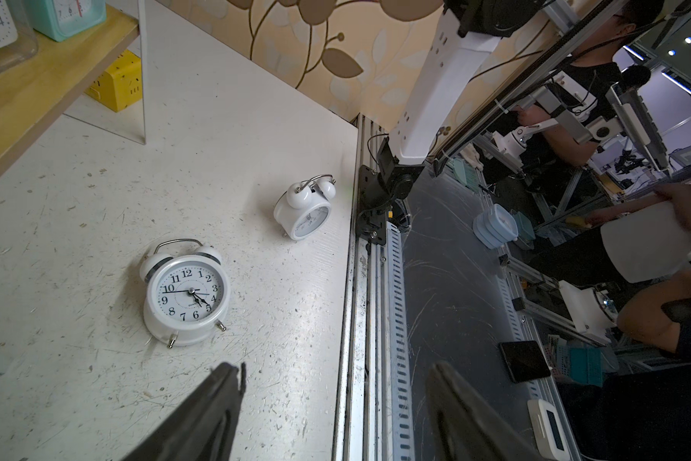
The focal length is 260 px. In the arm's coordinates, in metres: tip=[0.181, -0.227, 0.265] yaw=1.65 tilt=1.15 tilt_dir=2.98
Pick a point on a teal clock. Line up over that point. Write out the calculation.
Teal clock: at (60, 18)
Where the gripper would land: (225, 408)
Offset right in the picture ≈ -0.205 m
Offset up in the picture ≈ 0.232 m
Picture right, in the arm's axes = (cos(yaw), sin(yaw)) = (cos(1.65), sin(1.65)) = (-0.079, 0.997)
Picture up, in the arm's axes = (-sin(yaw), cos(yaw)) = (-0.997, -0.079)
Move = offset right * picture right + offset up * picture up = -0.205 * (-0.079, 0.997) + 0.232 * (-0.997, -0.079) = (-0.215, -0.223) m
New position = tip + move = (0.181, -0.227) + (-0.215, -0.223) = (-0.034, -0.450) m
Length of the move = sqrt((-0.215)^2 + (-0.223)^2) = 0.310 m
Lined up before moving (within 0.02 m)? 0.310 >= 0.02, so no
